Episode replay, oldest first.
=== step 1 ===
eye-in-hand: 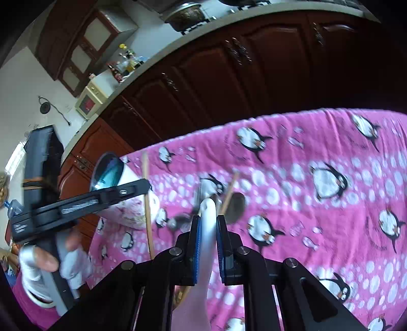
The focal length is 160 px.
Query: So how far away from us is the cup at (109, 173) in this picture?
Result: 0.306 m
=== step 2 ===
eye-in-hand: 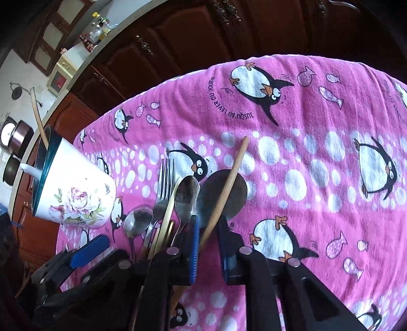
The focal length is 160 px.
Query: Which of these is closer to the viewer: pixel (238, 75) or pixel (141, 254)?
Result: pixel (238, 75)
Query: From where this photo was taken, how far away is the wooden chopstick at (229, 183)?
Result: 0.125 m
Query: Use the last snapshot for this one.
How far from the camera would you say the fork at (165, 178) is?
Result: 0.169 m
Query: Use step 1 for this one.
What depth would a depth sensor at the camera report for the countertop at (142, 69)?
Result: 0.687 m
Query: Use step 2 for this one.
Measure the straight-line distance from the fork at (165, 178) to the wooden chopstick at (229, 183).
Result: 0.076 m
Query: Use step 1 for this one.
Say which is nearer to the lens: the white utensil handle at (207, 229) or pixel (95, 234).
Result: the white utensil handle at (207, 229)
